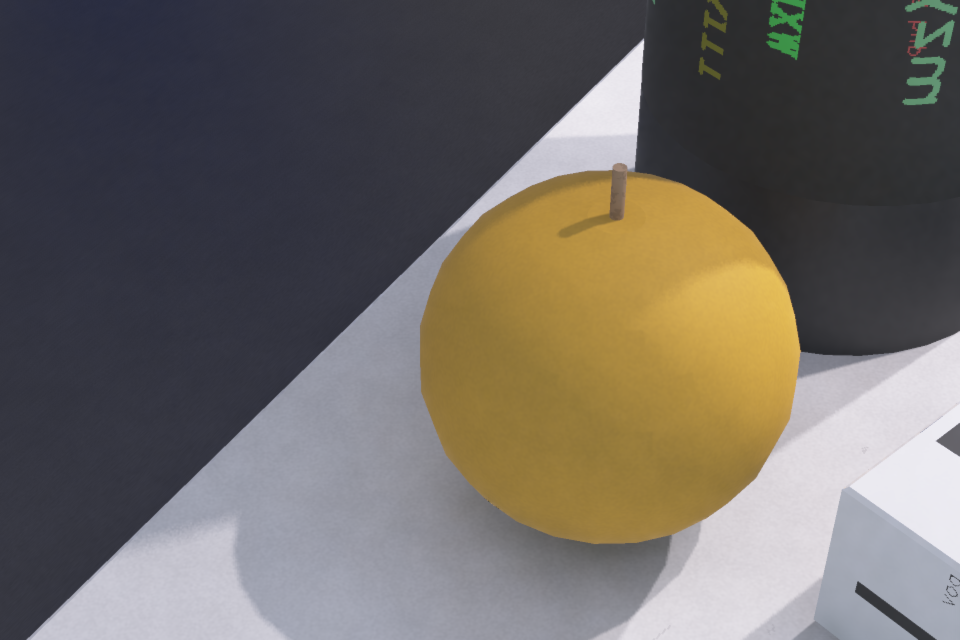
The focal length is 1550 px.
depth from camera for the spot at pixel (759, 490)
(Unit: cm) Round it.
30 centimeters from the camera.

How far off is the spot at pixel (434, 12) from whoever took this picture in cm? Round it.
Roughly 170 centimeters.

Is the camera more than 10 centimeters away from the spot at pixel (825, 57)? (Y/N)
Y

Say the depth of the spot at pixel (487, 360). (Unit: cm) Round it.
Close to 26 centimeters.

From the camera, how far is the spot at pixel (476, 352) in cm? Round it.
Close to 26 centimeters.

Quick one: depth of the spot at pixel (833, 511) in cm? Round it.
I'd estimate 30 centimeters.

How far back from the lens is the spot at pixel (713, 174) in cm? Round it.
Close to 32 centimeters.

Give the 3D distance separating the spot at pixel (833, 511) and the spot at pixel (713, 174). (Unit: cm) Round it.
Around 7 centimeters, point to point.

